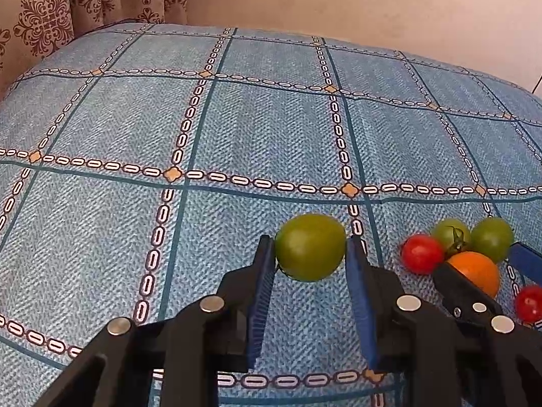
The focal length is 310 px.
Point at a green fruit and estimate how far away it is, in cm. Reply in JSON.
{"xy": [309, 246], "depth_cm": 11.7}
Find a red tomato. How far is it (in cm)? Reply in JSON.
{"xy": [422, 252], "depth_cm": 17.7}
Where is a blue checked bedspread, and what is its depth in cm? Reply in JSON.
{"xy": [132, 170], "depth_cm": 19.6}
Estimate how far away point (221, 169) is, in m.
0.213
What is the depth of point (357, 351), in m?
0.148
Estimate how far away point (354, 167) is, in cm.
24.3
